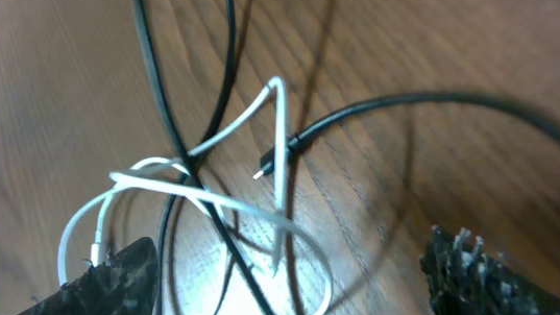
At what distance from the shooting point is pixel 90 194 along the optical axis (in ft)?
0.777

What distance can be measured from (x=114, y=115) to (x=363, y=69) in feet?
0.576

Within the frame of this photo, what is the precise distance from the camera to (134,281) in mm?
80

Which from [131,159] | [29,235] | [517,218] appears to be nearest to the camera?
[517,218]

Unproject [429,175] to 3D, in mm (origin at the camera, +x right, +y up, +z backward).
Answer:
(67, -8, -152)

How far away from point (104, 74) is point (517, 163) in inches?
10.41

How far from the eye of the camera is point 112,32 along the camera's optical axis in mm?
256

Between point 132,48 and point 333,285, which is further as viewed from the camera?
point 132,48

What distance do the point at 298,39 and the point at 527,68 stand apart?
0.364 feet

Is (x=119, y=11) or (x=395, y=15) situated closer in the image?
(x=395, y=15)

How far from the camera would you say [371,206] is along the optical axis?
0.526 ft

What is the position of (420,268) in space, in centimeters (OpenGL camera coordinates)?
(6.1, -4.8, -14.8)

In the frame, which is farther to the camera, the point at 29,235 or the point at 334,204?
the point at 29,235

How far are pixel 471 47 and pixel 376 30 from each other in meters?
0.046

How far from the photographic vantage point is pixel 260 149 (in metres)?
0.189

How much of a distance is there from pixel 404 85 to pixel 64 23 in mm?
284

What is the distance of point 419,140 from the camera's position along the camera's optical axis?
6.15 inches

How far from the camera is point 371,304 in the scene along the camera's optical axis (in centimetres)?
15.4

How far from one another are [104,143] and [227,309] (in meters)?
0.144

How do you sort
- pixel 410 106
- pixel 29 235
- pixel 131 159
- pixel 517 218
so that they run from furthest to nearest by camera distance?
pixel 29 235, pixel 131 159, pixel 410 106, pixel 517 218

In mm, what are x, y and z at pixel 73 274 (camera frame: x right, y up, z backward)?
(-140, -79, -231)

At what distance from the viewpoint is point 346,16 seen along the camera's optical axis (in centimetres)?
18.0

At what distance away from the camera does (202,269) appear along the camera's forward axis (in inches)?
7.53
